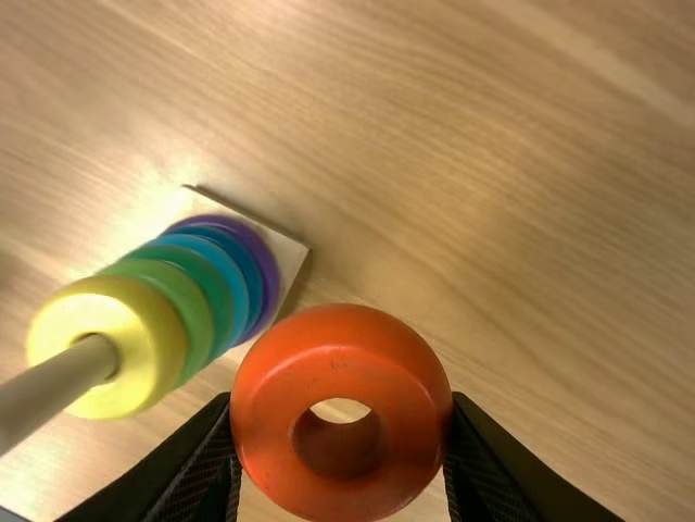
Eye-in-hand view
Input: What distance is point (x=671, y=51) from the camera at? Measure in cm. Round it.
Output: Depth: 24 cm.
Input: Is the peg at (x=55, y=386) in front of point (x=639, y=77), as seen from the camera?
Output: Yes
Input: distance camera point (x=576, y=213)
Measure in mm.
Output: Roughly 260 mm from the viewpoint.
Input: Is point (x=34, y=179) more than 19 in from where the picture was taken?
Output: No
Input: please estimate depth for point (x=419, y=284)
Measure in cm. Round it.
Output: Its depth is about 27 cm.
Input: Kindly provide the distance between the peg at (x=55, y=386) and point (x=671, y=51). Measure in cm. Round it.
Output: Close to 34 cm.
